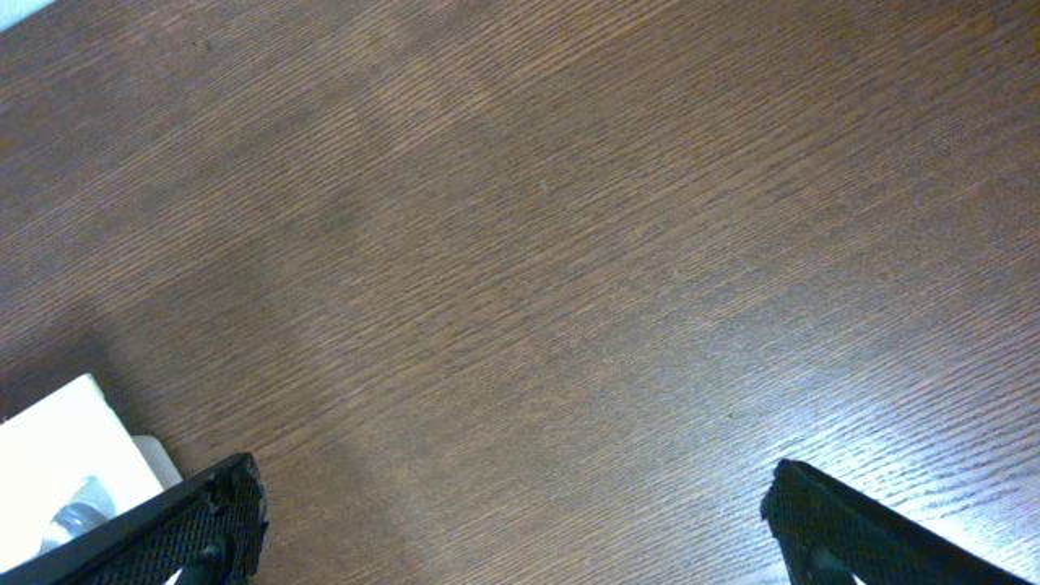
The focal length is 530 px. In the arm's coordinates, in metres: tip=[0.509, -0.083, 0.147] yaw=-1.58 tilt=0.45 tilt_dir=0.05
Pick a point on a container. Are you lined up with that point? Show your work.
Container: pixel (59, 439)
Going straight down, the gripper lands at: (525, 371)
Error right in the picture ≈ -0.180 m
Error up in the picture ≈ -0.023 m
Picture right, in the arm's axes = (cos(yaw), sin(yaw)) = (cos(-1.58), sin(-1.58)) = (-0.009, -1.000)
Picture up, in the arm's axes = (-sin(yaw), cos(yaw)) = (1.000, -0.009)
Move = error right * picture right + error up * picture up = -0.180 * (-0.009, -1.000) + (-0.023) * (1.000, -0.009) = (-0.021, 0.180) m
Goal = tip + move = (0.509, -0.083) + (-0.021, 0.180) = (0.488, 0.097) m
Length of the move = sqrt((-0.021)^2 + 0.180^2) = 0.181 m
Lined up (within 0.02 m)? 0.181 >= 0.02, so no
